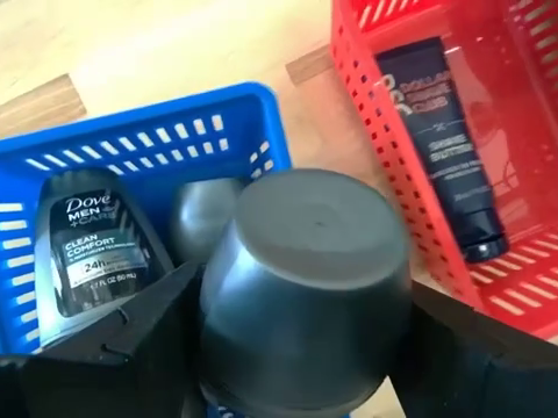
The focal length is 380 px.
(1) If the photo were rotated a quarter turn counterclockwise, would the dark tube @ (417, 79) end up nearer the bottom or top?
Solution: top
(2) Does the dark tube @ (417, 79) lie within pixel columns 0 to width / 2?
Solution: no
